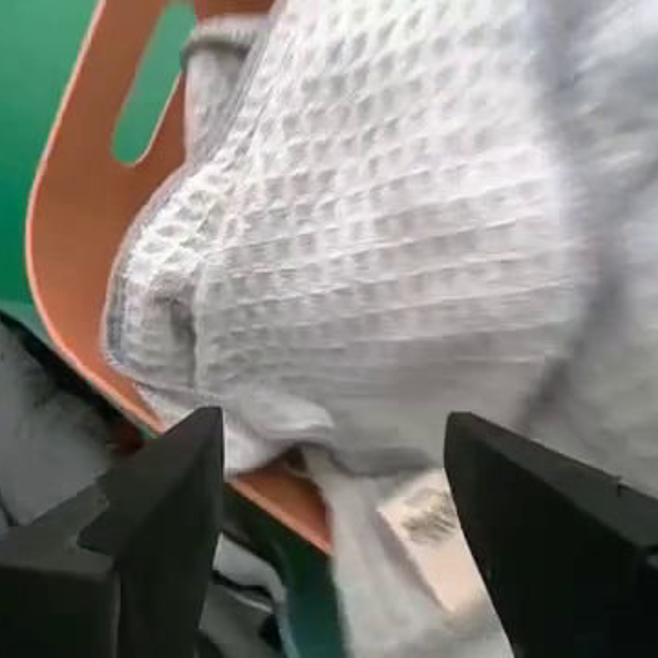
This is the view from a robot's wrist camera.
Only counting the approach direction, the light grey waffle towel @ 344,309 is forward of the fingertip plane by 28 millimeters.
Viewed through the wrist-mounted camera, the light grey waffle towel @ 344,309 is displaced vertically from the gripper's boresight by 14 millimeters up.
